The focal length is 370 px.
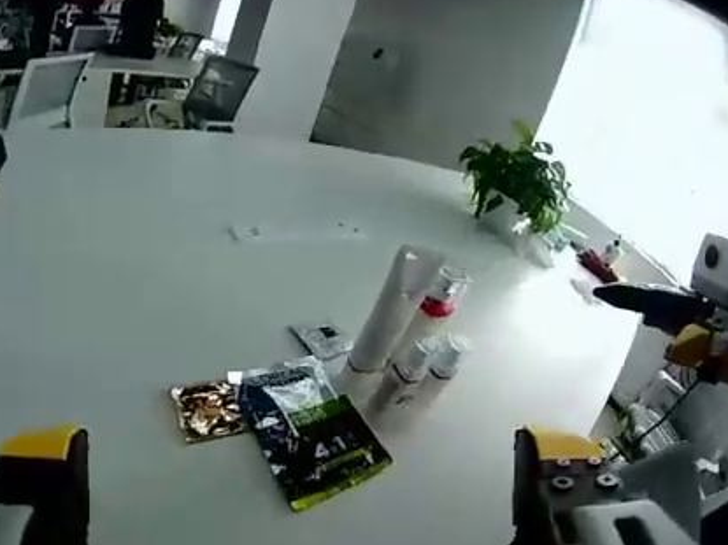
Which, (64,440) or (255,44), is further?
(255,44)

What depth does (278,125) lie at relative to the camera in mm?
2887

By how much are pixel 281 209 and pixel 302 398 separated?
446 mm

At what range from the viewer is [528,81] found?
7.464ft

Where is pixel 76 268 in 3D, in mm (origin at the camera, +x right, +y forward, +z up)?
(-367, 371, 4)

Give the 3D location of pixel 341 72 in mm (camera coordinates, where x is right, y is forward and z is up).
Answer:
(-180, 3567, 2143)

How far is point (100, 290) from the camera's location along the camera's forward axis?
1.200 feet

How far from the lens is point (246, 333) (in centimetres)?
41.5

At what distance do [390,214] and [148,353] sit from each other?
0.69m

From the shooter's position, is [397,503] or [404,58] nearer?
[397,503]

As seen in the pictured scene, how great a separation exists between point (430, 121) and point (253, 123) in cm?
147.8

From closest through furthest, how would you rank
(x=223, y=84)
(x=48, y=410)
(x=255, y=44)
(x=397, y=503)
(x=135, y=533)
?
(x=135, y=533), (x=48, y=410), (x=397, y=503), (x=223, y=84), (x=255, y=44)

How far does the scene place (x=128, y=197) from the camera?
1.803ft

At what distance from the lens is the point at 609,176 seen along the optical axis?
2.02 m

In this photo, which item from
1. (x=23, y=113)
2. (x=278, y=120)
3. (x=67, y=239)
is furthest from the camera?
(x=278, y=120)

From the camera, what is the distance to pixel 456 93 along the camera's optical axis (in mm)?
2706

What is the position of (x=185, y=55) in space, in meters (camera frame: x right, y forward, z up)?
(-1.798, 3.076, 2.323)

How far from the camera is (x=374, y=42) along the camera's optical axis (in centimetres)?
319.8

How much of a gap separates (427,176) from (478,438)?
1185 mm

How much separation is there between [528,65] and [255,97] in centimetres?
214.1

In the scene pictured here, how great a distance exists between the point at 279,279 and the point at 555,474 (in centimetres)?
48.2

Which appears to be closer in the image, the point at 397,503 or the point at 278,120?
the point at 397,503

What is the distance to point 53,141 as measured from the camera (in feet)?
2.02
